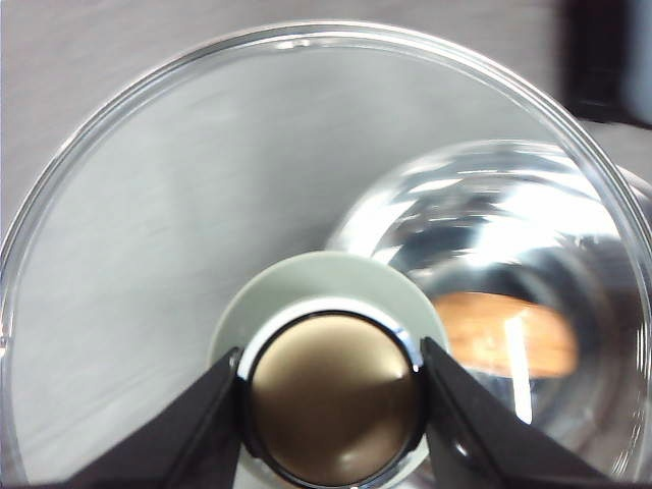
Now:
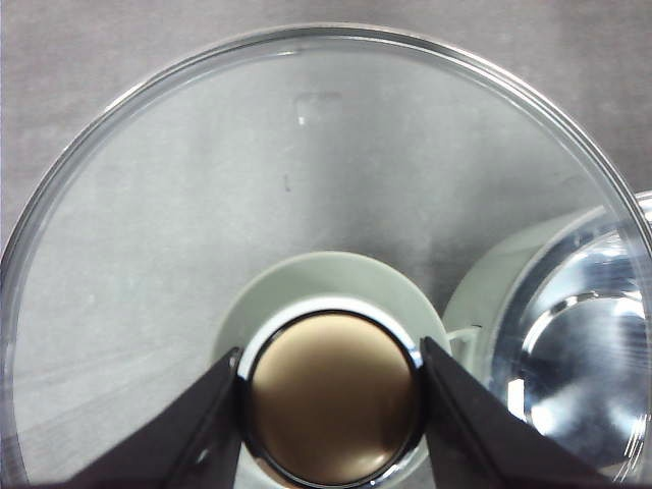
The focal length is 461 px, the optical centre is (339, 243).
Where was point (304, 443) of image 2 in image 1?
moved
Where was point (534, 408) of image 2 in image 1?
hidden
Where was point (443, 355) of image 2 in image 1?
on the gripper
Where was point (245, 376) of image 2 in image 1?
on the gripper
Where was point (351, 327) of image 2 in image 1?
moved
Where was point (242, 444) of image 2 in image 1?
on the gripper
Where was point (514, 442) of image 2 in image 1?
on the gripper
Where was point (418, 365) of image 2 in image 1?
on the gripper
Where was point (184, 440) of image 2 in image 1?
on the gripper
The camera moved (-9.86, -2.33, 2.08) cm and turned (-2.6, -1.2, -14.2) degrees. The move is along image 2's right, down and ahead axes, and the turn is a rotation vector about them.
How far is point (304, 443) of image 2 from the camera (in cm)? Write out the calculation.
In image 1: it moved, so can't triangulate
Depth ≈ 10.5 cm
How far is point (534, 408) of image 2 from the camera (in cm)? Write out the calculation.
In image 1: hidden, so can't triangulate
Depth ≈ 34.9 cm
